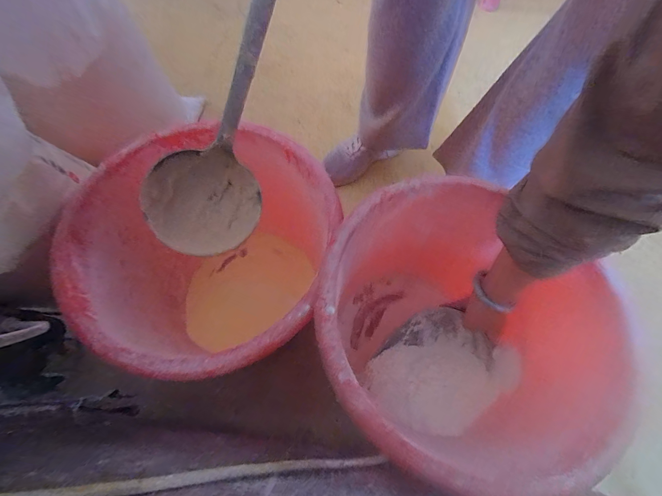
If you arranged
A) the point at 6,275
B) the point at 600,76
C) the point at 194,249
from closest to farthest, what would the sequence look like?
the point at 600,76, the point at 194,249, the point at 6,275

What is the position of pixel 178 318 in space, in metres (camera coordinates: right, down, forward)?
(-0.286, 0.132, 0.579)

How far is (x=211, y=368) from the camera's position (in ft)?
1.02

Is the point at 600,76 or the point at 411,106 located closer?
the point at 600,76

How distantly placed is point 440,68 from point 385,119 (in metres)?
0.13

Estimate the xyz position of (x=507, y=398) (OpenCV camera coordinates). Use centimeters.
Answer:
(24.7, 21.1, 43.2)

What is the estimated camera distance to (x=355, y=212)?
361 mm

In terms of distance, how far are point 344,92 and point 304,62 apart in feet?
0.47

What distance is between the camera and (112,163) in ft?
1.40

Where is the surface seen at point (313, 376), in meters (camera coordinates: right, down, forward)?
(-0.037, 0.269, 0.644)

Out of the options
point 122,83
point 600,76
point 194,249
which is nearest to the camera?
point 600,76

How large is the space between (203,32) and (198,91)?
301mm

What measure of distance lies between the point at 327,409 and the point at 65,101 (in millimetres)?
771

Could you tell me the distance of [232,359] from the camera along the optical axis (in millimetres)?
315

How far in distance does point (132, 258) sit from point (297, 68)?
69.7 cm

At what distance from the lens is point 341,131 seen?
0.83 meters

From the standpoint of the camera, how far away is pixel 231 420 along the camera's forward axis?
58.0 cm

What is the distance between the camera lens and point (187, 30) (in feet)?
3.58

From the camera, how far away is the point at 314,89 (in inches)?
35.15

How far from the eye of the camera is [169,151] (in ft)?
1.51

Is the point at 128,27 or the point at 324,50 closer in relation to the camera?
the point at 128,27

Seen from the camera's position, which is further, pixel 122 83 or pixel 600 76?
pixel 122 83

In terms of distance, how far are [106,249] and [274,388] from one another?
0.40 metres
